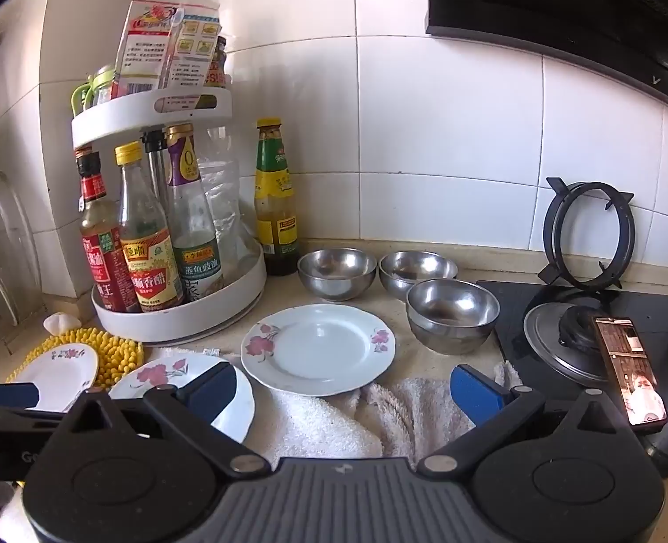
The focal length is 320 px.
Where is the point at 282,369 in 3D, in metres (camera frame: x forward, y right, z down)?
(0.343, -0.056, 0.104)

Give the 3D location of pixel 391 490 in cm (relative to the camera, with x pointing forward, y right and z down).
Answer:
(4.8, 1.0, 3.8)

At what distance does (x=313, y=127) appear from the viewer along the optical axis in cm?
53.4

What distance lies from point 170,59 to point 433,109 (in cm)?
40.5

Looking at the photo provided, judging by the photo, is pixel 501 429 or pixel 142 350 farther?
pixel 142 350

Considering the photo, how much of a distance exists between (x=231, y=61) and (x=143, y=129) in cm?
25.7

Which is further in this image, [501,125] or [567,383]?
[501,125]

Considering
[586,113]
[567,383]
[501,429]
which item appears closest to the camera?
[501,429]

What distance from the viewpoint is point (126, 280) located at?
1.216 ft

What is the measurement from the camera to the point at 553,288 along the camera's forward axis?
1.628ft

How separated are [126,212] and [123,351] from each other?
17.2cm

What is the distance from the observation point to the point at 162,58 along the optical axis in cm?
27.8

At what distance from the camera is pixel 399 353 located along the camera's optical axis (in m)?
0.38

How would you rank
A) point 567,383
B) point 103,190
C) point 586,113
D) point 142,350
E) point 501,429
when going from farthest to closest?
point 586,113
point 142,350
point 103,190
point 567,383
point 501,429

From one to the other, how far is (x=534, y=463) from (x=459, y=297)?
37.3 cm

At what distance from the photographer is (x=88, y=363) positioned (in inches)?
12.55

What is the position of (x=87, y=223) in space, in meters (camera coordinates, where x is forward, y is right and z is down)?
(0.321, -0.303, -0.064)

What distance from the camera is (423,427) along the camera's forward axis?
263 mm

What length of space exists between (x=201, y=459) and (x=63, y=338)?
0.49 m

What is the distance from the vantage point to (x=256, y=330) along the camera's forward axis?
0.40 meters

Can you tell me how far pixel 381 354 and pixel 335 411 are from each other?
3.83 inches

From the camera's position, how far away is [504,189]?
51.8cm

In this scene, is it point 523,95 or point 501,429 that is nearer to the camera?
point 501,429
